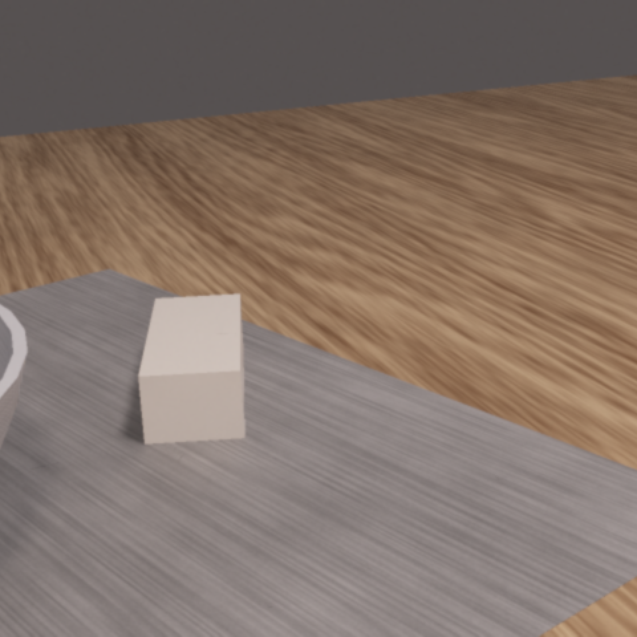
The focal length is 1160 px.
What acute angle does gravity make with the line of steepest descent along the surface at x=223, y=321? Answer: 90°.
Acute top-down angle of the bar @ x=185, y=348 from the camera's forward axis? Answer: 3°.
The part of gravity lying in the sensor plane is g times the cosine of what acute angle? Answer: 19°.
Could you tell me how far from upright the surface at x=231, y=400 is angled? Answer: 0°.
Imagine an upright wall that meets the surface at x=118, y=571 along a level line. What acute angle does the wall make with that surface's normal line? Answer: 0°.
